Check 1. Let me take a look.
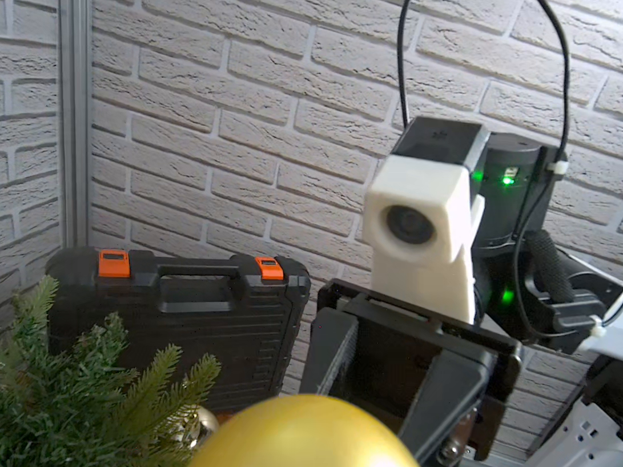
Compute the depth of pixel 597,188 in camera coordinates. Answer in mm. 619 millimetres
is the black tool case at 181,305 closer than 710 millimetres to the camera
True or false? true
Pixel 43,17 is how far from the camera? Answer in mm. 609 millimetres
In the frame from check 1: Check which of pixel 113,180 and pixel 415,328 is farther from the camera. pixel 113,180
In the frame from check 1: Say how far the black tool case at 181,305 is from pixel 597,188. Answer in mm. 666 millimetres
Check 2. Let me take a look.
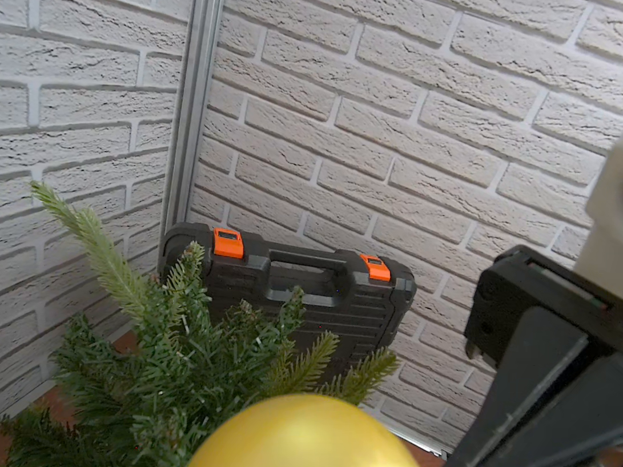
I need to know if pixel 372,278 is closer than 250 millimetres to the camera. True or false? false
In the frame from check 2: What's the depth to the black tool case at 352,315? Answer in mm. 594 millimetres
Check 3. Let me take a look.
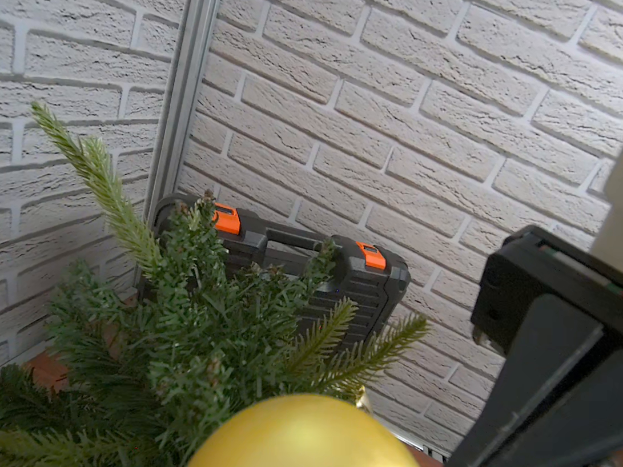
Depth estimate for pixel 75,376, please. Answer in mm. 201 millimetres
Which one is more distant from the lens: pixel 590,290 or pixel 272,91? pixel 272,91
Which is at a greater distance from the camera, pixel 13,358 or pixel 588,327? pixel 13,358
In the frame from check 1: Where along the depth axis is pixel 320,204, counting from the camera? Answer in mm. 692 millimetres
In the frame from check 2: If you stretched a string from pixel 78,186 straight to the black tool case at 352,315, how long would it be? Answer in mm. 427 millimetres
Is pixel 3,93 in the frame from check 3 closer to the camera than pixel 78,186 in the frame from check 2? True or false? true
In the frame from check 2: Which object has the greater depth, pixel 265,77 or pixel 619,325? pixel 265,77
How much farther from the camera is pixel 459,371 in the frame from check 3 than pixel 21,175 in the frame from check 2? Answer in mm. 254 millimetres
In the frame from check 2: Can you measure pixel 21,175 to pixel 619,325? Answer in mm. 550 millimetres
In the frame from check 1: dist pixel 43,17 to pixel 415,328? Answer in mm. 709 millimetres
